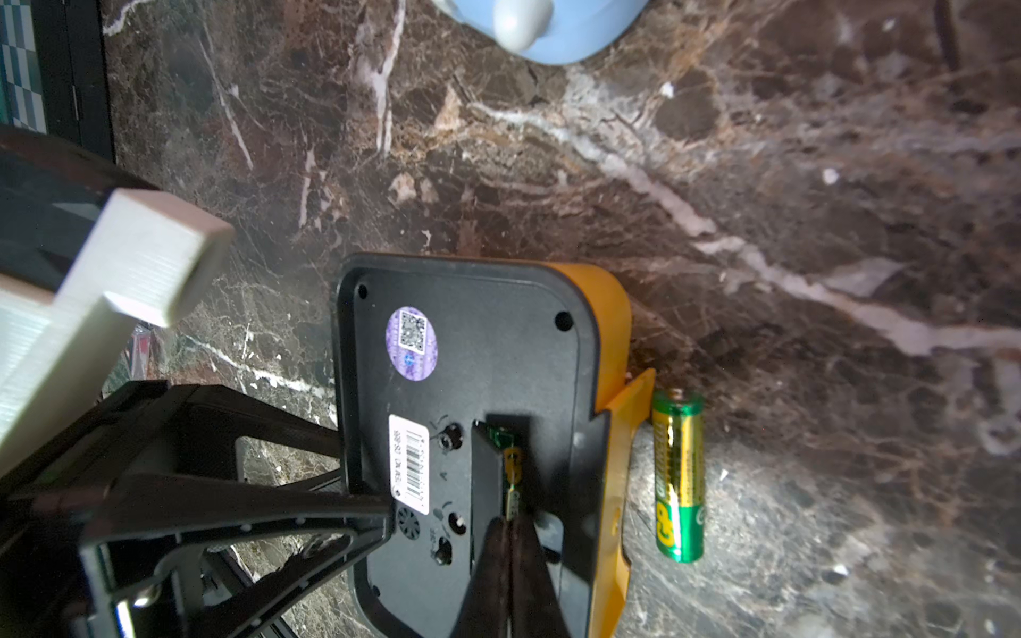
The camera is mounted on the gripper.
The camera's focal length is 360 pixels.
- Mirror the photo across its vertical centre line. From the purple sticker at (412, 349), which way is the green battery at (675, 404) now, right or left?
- left
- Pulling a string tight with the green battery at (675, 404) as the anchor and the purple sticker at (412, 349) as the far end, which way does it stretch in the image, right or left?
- left
